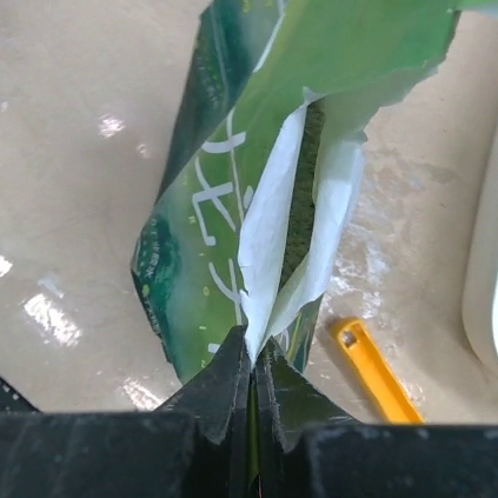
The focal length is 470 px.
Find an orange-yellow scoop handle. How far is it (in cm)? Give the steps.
Pixel: (351, 336)
Endpoints: (363, 383), (388, 367)
Span in the image = √((388 - 363)² + (383 - 367)²) = 30 px
Actual span ≈ 2.2 cm
Depth = focal length · actual span / span in the image = 470 · 2.2 / 30 = 34.5 cm
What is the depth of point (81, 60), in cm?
34.2
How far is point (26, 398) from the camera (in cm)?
31.9
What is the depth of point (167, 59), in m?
0.349
